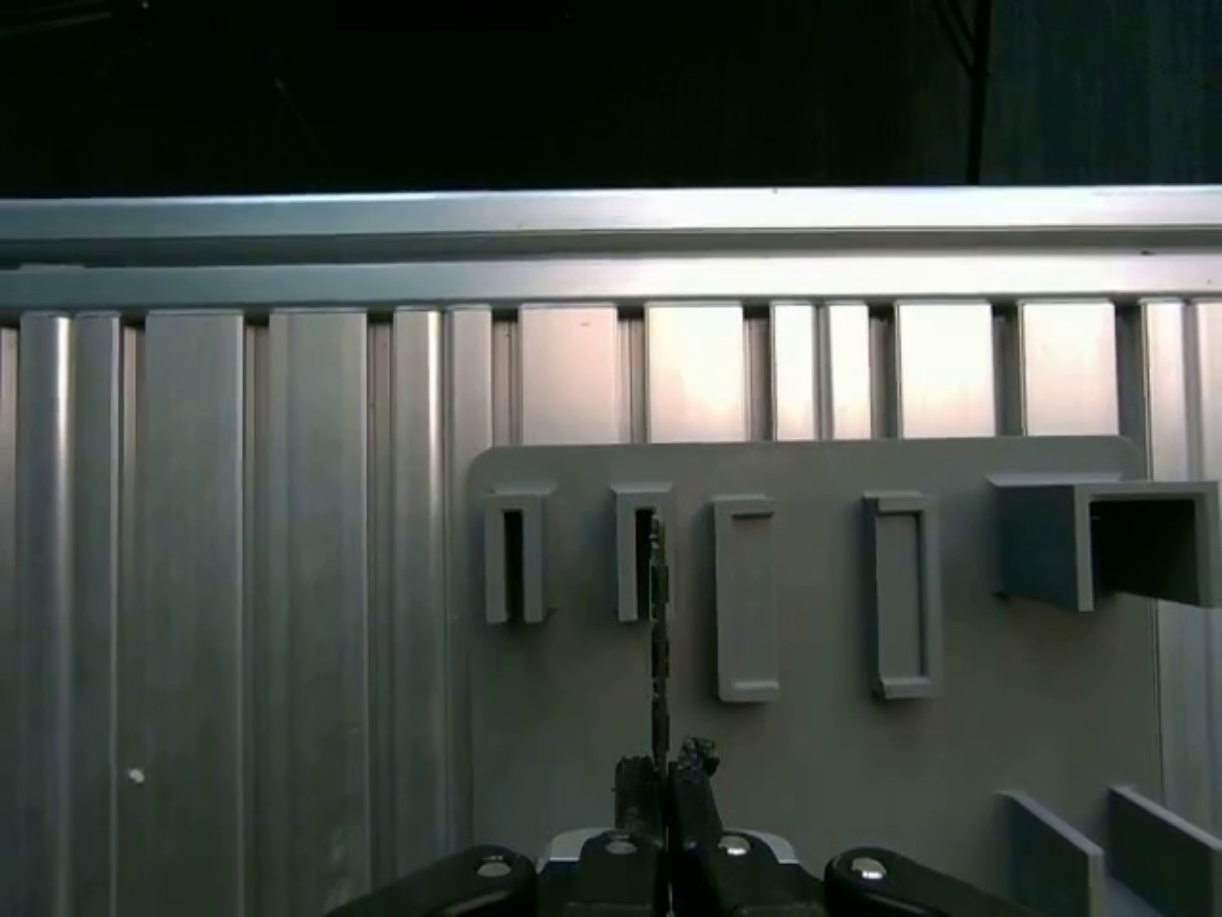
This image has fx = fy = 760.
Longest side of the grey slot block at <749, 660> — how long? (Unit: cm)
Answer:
5.8
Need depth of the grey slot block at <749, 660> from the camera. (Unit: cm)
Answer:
21.9
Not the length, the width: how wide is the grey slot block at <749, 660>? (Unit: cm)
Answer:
1.7
